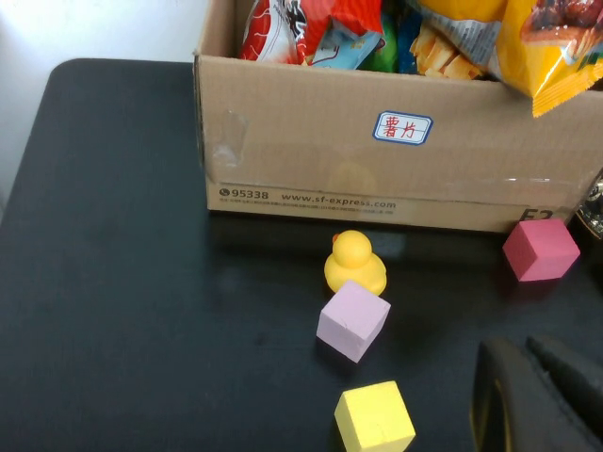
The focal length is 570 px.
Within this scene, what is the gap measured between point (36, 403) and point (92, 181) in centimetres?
20.9

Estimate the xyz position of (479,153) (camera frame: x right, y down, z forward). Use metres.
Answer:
(0.136, -0.061, 0.427)

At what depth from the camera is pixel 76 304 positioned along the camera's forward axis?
1.407 ft

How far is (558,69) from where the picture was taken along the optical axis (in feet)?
1.086

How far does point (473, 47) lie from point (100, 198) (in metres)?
0.329

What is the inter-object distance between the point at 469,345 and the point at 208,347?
0.196 m

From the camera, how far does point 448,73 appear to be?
45.8 cm

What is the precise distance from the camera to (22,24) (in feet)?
1.965

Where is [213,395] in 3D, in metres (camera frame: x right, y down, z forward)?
(-0.057, 0.111, 0.391)

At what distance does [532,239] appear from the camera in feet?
1.503

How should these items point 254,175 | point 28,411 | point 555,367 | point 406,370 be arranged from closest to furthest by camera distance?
point 555,367, point 28,411, point 406,370, point 254,175

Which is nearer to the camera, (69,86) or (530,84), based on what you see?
(530,84)

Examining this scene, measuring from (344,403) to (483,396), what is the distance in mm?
267

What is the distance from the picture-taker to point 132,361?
40.3 cm

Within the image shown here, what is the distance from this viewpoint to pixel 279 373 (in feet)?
1.332

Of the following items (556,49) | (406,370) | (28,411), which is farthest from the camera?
(406,370)

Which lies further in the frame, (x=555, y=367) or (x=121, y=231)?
(x=121, y=231)

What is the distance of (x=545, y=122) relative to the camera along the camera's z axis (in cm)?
40.2

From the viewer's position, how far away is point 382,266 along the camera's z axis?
45.2 centimetres

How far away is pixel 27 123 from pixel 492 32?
53.6 centimetres

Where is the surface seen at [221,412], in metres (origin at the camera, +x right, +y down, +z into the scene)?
(-0.051, 0.121, 0.384)

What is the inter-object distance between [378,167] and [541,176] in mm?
127
